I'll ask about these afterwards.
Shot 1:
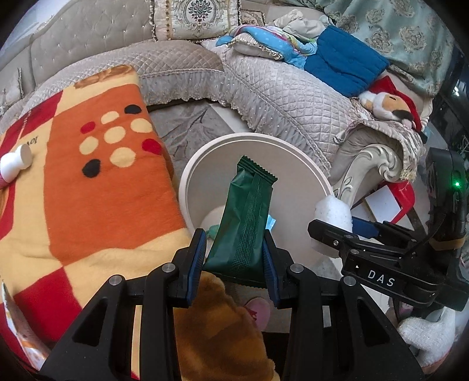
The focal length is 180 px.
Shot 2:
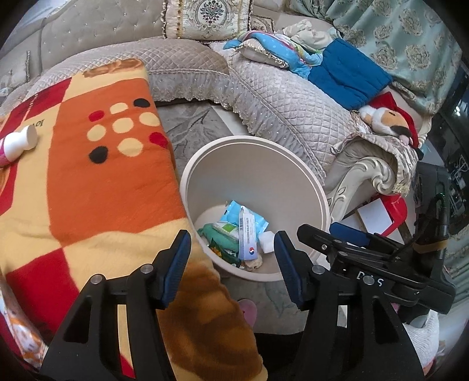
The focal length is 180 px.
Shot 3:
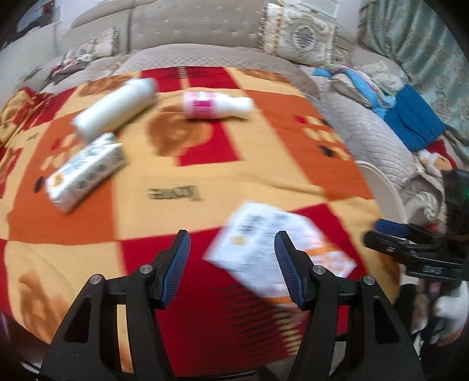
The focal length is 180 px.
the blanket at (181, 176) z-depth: 0.223m
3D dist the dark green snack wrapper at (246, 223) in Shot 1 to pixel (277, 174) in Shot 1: 0.294m
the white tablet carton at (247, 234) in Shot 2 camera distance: 0.410m
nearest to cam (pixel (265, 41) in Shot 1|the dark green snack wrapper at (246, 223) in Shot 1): the dark green snack wrapper at (246, 223) in Shot 1
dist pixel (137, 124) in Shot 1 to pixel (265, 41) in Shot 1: 0.869m
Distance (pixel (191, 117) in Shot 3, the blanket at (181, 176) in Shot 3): 0.119m
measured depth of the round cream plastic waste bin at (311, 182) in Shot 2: 0.339m
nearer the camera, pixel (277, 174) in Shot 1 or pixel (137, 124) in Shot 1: pixel (137, 124) in Shot 1
